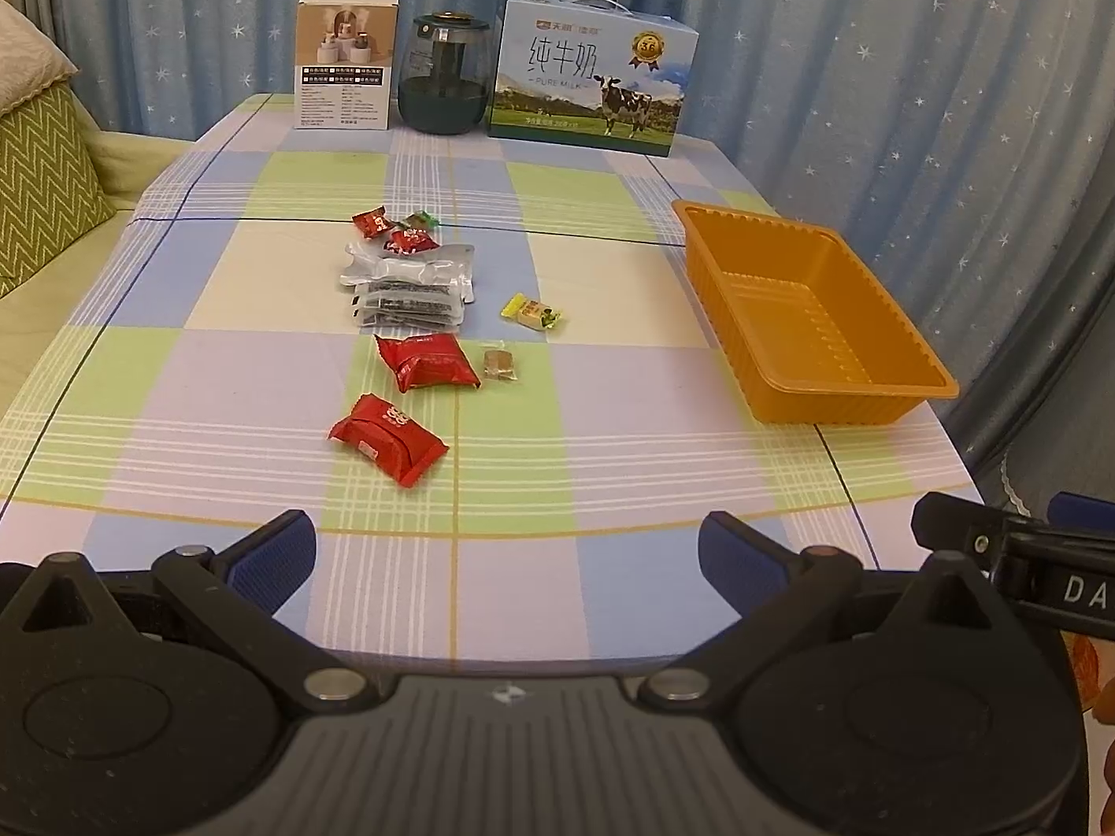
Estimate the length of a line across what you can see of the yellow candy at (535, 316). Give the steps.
Physical span ≈ 4.4 cm
Opposite edges: (506, 303), (554, 325)
Apparent span = sqrt((554 - 506)^2 + (325 - 303)^2) = 53 px
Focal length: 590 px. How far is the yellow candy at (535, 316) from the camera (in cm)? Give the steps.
Depth = focal length * physical span / apparent span = 590 * 4.4 / 53 = 49.0 cm
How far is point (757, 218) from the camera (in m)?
0.567
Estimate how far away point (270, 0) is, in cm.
94.4
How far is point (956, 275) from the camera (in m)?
0.987
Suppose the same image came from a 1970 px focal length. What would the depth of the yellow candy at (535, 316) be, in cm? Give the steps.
Depth = focal length * physical span / apparent span = 1970 * 4.4 / 53 = 163.5 cm
